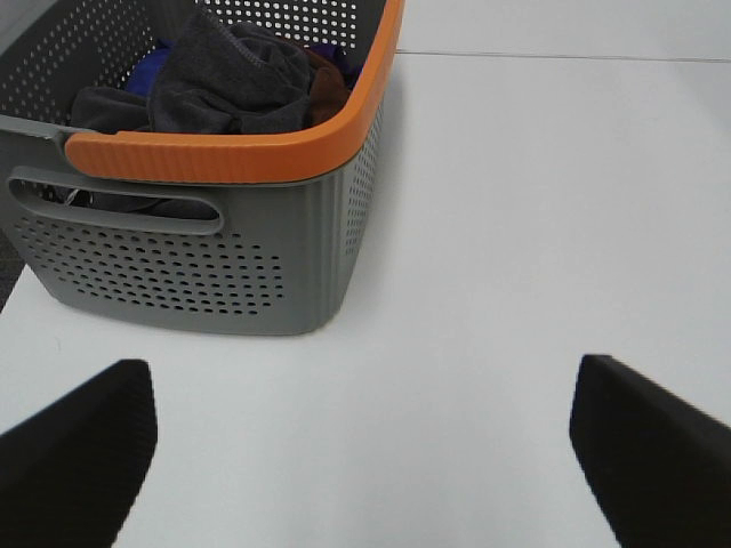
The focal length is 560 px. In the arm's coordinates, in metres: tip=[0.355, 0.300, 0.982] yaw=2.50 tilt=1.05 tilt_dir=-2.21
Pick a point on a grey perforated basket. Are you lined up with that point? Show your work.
Grey perforated basket: pixel (218, 268)
Where the gripper would land if lowered straight down: below the image
Error right in the image ≈ -0.087 m
Error up in the image ≈ 0.161 m
Image right, in the arm's axes = (cos(yaw), sin(yaw)) = (cos(2.50), sin(2.50)) = (-0.801, 0.598)
Image up, in the arm's axes = (-sin(yaw), cos(yaw)) = (-0.598, -0.801)
Move = error right · image right + error up · image up = -0.087 · (-0.801, 0.598) + 0.161 · (-0.598, -0.801) = (-0.027, -0.181) m
New position = tip + move = (0.355, 0.300) + (-0.027, -0.181) = (0.328, 0.119) m
Distance to move = √((-0.027)² + (-0.181)²) = 0.183 m
Lined up (within 0.02 m)? 0.183 ≥ 0.02, so no
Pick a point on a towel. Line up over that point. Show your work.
Towel: pixel (234, 80)
Where the gripper would land if lowered straight down: below the image
Error right in the image ≈ -0.097 m
Error up in the image ≈ 0.329 m
Image right, in the arm's axes = (cos(yaw), sin(yaw)) = (cos(2.50), sin(2.50)) = (-0.801, 0.598)
Image up, in the arm's axes = (-sin(yaw), cos(yaw)) = (-0.598, -0.801)
Move = error right · image right + error up · image up = -0.097 · (-0.801, 0.598) + 0.329 · (-0.598, -0.801) = (-0.119, -0.322) m
New position = tip + move = (0.355, 0.300) + (-0.119, -0.322) = (0.236, -0.022) m
Distance to move = √((-0.119)² + (-0.322)²) = 0.343 m
Lined up to begin with (within 0.02 m)? 0.343 ≥ 0.02, so no
